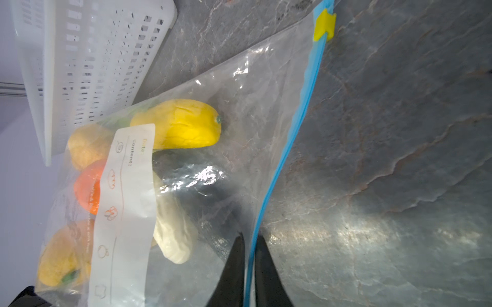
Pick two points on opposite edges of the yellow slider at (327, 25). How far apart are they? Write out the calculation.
Real size: about 1.2 cm
Edges: (315, 24), (334, 26)
Apparent size = sqrt((334 - 315)^2 + (26 - 24)^2) = 19 px
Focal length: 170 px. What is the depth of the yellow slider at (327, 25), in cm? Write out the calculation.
Distance = focal length * real size / apparent size = 170 * 1.2 / 19 = 10.7 cm
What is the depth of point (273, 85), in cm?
13.9
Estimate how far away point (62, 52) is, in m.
0.14
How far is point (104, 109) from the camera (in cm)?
24.5
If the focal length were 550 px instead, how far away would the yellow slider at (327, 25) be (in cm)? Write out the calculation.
Distance = focal length * real size / apparent size = 550 * 1.2 / 19 = 34.7 cm
